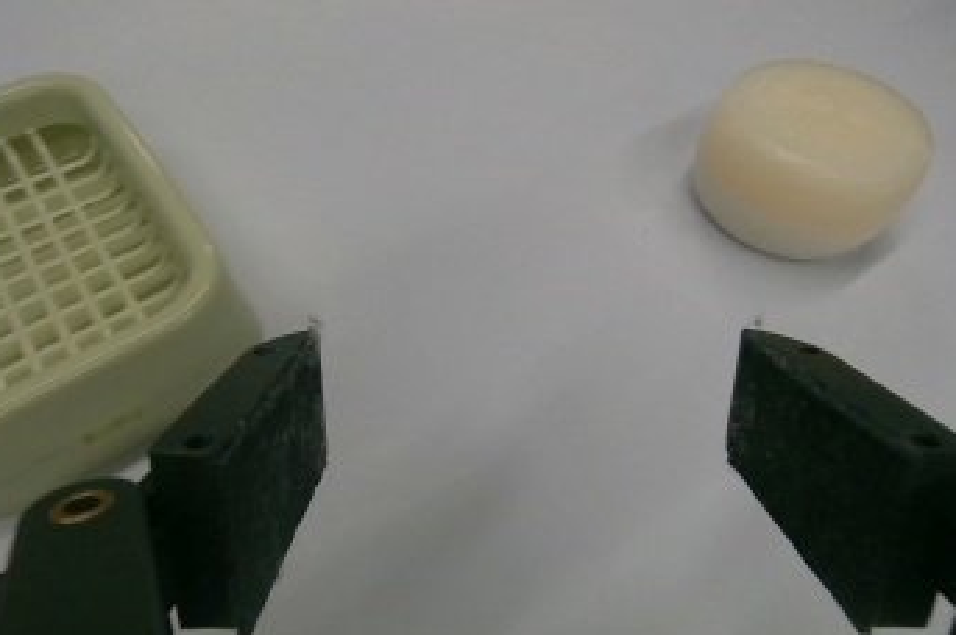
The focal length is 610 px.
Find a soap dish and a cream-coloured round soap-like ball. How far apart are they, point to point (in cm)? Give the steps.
Soap dish: at (65, 318), depth ≈ 15.7 cm
Cream-coloured round soap-like ball: at (815, 143), depth ≈ 17.7 cm
Gap in the image plane ≈ 21.4 cm
Depth gap = 17.7 - 15.7 = 2.0 cm
Straight-line distance = sqrt(gap in the image plane^2 + depth gap^2) = sqrt(21.4^2 + 2.0^2) = 21.5 cm
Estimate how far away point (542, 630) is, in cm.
13.3
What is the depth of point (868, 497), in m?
0.07
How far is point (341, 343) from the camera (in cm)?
17.4
